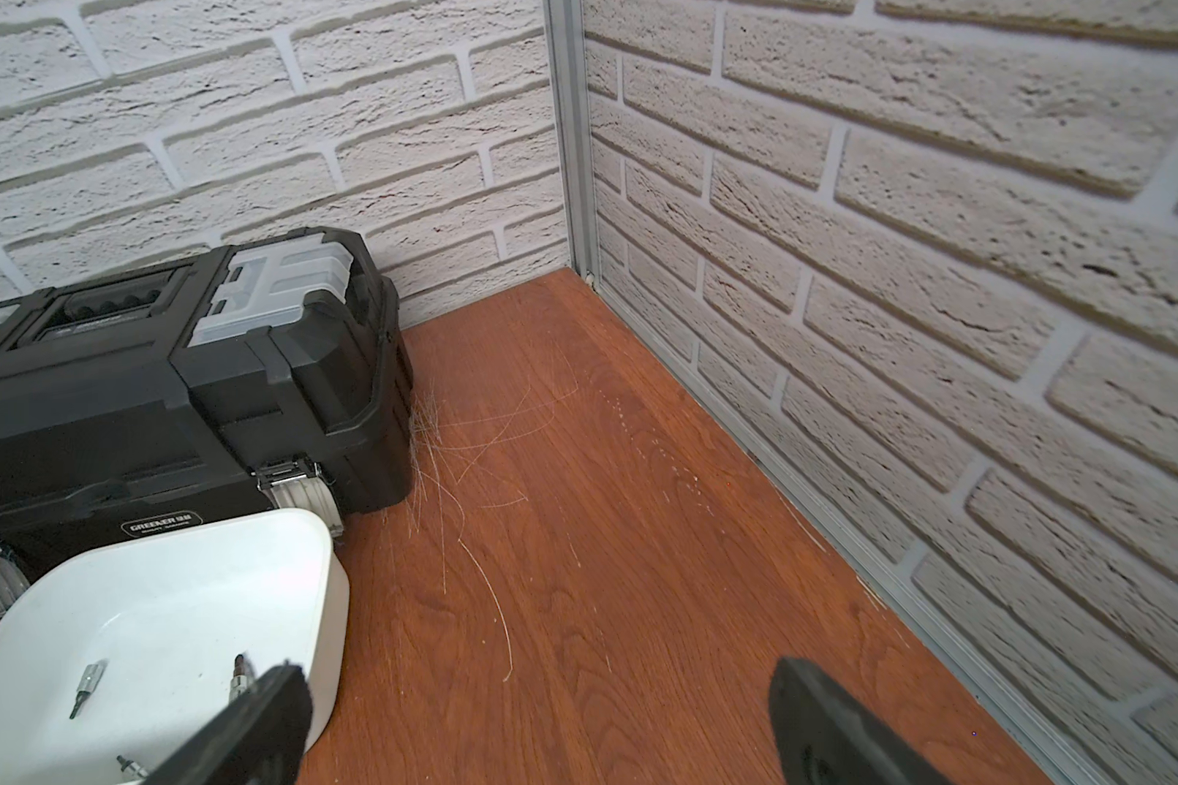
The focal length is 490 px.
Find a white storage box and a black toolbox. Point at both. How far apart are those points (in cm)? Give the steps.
White storage box: at (164, 604), depth ~ 40.1 cm
Black toolbox: at (164, 397), depth ~ 32.7 cm
Difference across the image ~ 16.6 cm
Depth difference = 40.1 - 32.7 = 7.4 cm
Distance = sqrt(difference across the image**2 + depth difference**2) = sqrt(16.6**2 + 7.4**2) = 18.2 cm
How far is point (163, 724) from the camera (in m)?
0.344
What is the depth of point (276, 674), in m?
0.089
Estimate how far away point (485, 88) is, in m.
0.540
